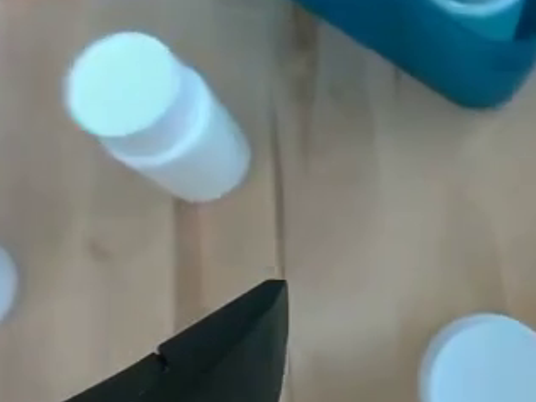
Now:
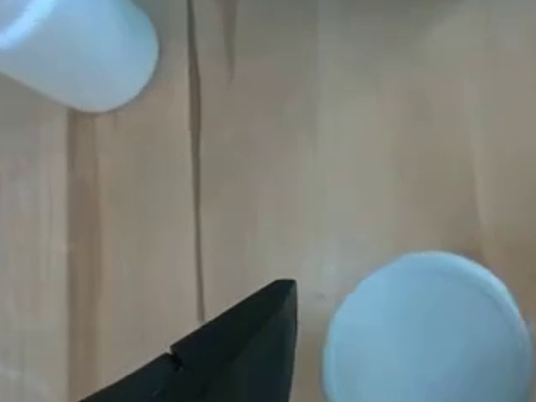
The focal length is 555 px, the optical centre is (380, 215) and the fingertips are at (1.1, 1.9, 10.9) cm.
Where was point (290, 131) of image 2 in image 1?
[356, 217]
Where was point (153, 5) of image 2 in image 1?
[244, 119]
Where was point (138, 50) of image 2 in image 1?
[239, 156]
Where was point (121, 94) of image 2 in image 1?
[221, 189]
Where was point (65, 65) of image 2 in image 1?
[195, 171]
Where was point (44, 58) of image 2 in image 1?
[184, 168]
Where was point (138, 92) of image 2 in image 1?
[233, 187]
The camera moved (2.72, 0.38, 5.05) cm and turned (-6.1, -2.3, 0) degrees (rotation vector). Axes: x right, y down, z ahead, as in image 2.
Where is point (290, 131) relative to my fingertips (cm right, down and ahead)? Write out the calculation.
Same point in image 1: (356, 217)
Lens distortion: small
Corrected for the turn = (356, 217) rotated by (6.1, 2.3, 0) degrees = (378, 158)
Disparity in x = 378 - 290 = 88 px
Pixels from centre = 378 - 380 = -2 px
Depth = (focal length × move right - pixels from centre × move ahead) / disparity = (555 × 2.72 - (-2) × 5.05) / 88 = (1509.6 - (-10.1)) / 88 = 1519.7 / 88 = 17.3 cm
Right of the camera = (x - centre x) × depth / focal length = (290 - 380) × 17.3 / 555 = -2.8 cm
Down from the camera = (y - centre y) × depth / focal length = (131 - 215) × 17.3 / 555 = -2.6 cm
From the fingertips = (right, down, depth) - fingertips = (-2.8, -2.6, 17.3) - (1.1, 1.9, 10.9) = (-3.9, -4.5, 6.4) cm
Would closing now pinch that exact spot? no
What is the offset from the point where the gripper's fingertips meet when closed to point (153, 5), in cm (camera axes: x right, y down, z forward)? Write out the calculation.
Same point in image 1: (244, 119)
Lens distortion: small
Corrected for the turn = (244, 119) rotated by (6.1, 2.3, 0) degrees = (264, 58)
Disparity in x = 264 - 153 = 111 px
Pixels from centre = 264 - 380 = -116 px
Depth = (focal length × move right - pixels from centre × move ahead) / disparity = (555 × 2.72 - (-116) × 5.05) / 111 = (1509.6 - (-585.8)) / 111 = 2095.4 / 111 = 18.9 cm
Right of the camera = (x - centre x) × depth / focal length = (153 - 380) × 18.9 / 555 = -7.7 cm
Down from the camera = (y - centre y) × depth / focal length = (5 - 215) × 18.9 / 555 = -7.2 cm
From the fingertips = (right, down, depth) - fingertips = (-7.7, -7.2, 18.9) - (1.1, 1.9, 10.9) = (-8.8, -9.1, 8.0) cm
Would closing now pinch that exact spot? no
